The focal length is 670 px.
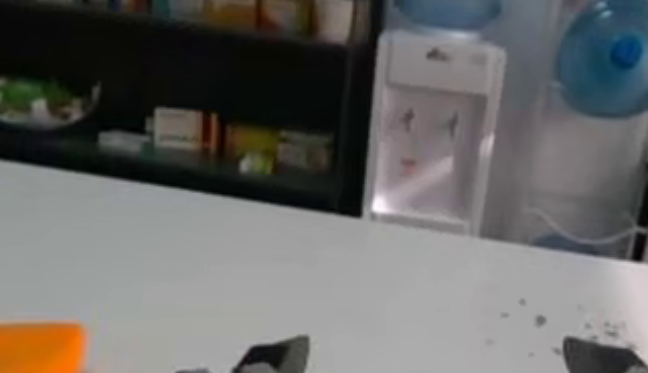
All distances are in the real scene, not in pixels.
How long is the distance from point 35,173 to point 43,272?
0.780 ft

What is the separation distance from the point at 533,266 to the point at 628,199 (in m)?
1.40

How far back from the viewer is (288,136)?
1931mm

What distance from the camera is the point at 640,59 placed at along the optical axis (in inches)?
51.66

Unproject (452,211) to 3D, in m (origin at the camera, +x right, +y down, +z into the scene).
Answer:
(0.322, 0.063, 1.643)

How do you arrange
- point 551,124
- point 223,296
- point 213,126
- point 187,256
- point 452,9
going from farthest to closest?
point 213,126
point 551,124
point 452,9
point 187,256
point 223,296

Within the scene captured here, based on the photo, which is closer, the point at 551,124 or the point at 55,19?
the point at 551,124

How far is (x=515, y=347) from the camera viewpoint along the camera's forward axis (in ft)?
1.57

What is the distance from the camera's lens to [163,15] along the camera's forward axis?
184.8 centimetres

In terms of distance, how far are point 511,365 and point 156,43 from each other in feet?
5.82

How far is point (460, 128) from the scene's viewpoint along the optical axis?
5.146 ft

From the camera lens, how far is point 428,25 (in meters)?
1.60

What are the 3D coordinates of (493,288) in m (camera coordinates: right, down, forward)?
(0.146, 0.088, 0.563)

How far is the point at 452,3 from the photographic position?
155.5 cm

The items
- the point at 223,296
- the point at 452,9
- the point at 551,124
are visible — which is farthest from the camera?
the point at 551,124

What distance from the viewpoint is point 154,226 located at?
641mm

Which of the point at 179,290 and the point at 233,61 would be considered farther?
the point at 233,61

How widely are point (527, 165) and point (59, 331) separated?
1.53 m

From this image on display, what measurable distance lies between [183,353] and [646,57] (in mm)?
1215

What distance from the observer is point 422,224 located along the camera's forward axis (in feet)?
5.40

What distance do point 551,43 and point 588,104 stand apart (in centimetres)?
16.8

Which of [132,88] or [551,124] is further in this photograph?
[132,88]

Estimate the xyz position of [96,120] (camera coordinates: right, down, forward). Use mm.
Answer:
(-685, -199, 2143)
